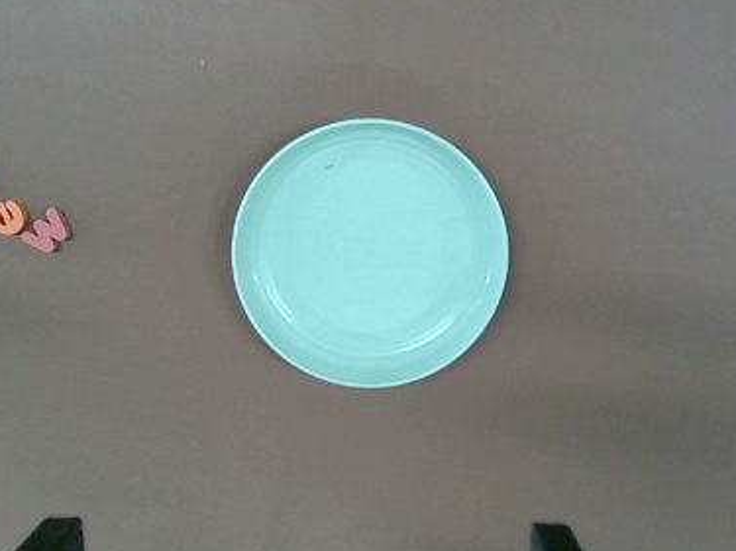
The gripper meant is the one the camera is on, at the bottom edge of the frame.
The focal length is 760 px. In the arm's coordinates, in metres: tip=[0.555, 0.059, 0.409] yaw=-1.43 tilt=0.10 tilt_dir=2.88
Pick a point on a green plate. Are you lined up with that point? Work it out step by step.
Green plate: at (369, 251)
Where the gripper would land: (364, 232)
Gap right in the image ≈ 0.004 m
Gap up in the image ≈ -0.015 m
Image right, in the arm's axes = (cos(yaw), sin(yaw)) = (cos(-1.43), sin(-1.43)) = (0.140, -0.990)
Image up, in the arm's axes = (-sin(yaw), cos(yaw)) = (0.990, 0.140)
Move = gap right × image right + gap up × image up = 0.004 × (0.140, -0.990) + (-0.015) × (0.990, 0.140) = (-0.014, -0.006) m
New position = tip + move = (0.555, 0.059) + (-0.014, -0.006) = (0.541, 0.053) m
Distance to move = √((-0.014)² + (-0.006)²) = 0.015 m
Lined up (within 0.02 m)? 0.015 < 0.02, so yes
